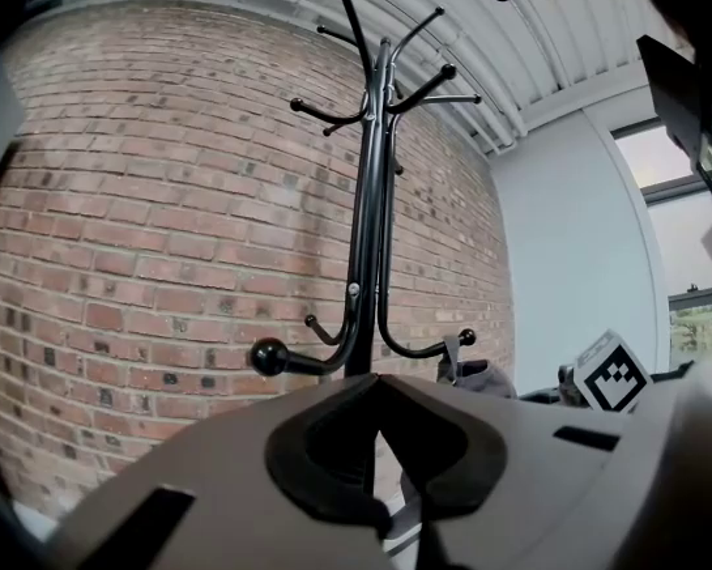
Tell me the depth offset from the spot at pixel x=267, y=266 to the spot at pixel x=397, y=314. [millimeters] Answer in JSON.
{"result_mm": 190}
